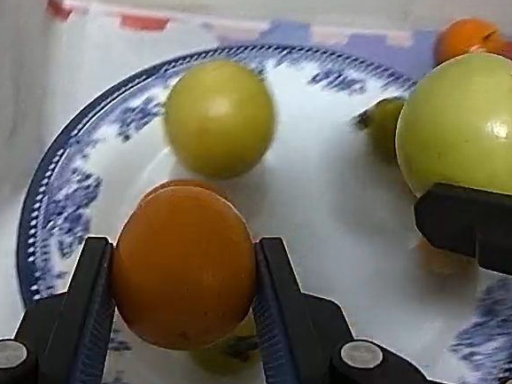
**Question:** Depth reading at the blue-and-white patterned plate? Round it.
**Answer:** 9 in, roughly.

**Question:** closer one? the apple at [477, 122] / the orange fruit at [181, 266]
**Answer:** The orange fruit is in front.

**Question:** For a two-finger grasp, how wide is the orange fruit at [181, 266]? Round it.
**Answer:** It measures about 1 in.

